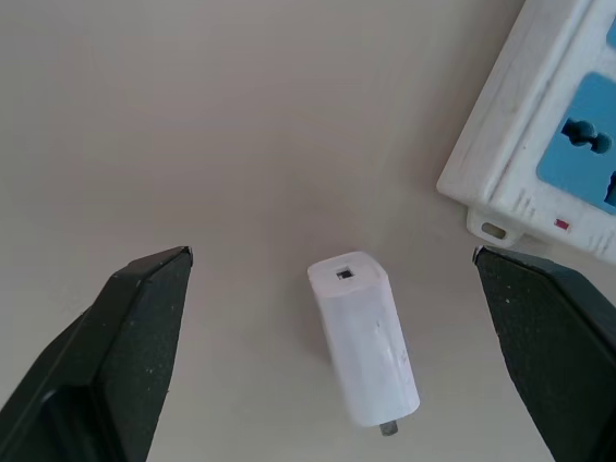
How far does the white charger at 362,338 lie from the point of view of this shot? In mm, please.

about 143 mm

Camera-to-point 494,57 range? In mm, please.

about 157 mm

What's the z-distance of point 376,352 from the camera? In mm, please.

about 144 mm

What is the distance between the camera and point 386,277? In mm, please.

about 141 mm

